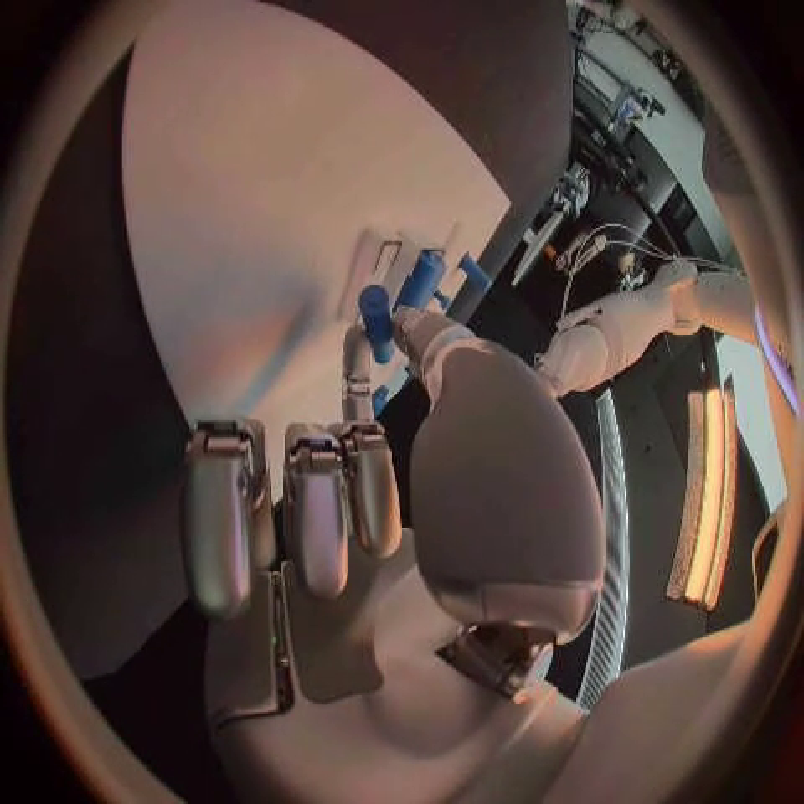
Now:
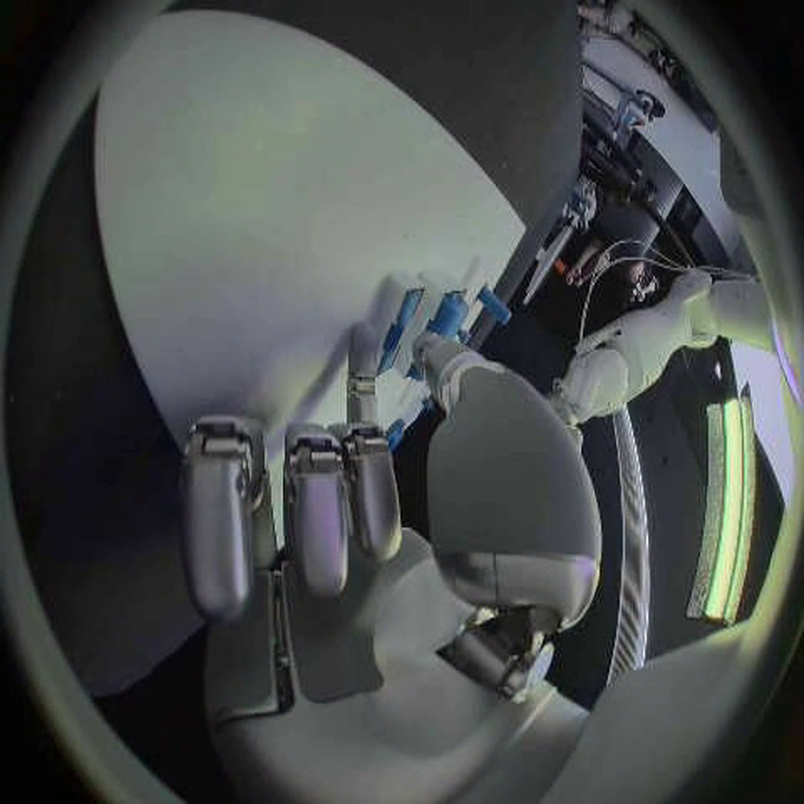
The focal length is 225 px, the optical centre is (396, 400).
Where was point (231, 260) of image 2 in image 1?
[226, 199]
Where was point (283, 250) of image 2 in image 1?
[272, 194]
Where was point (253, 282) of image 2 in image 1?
[244, 221]
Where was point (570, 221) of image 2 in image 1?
[561, 207]
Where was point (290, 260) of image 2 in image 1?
[277, 204]
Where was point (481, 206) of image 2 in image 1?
[461, 173]
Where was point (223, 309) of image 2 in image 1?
[216, 243]
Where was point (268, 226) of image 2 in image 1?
[260, 172]
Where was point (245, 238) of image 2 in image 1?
[239, 181]
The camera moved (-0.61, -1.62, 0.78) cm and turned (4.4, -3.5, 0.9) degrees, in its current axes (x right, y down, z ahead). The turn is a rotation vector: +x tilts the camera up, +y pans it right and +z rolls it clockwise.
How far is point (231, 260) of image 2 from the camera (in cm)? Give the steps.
Same point in image 1: (226, 199)
Lens distortion: too large to triangulate
Estimated depth ≈ 5.3 cm
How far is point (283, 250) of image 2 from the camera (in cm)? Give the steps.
Same point in image 1: (272, 194)
Lens distortion: too large to triangulate
Estimated depth ≈ 6.5 cm
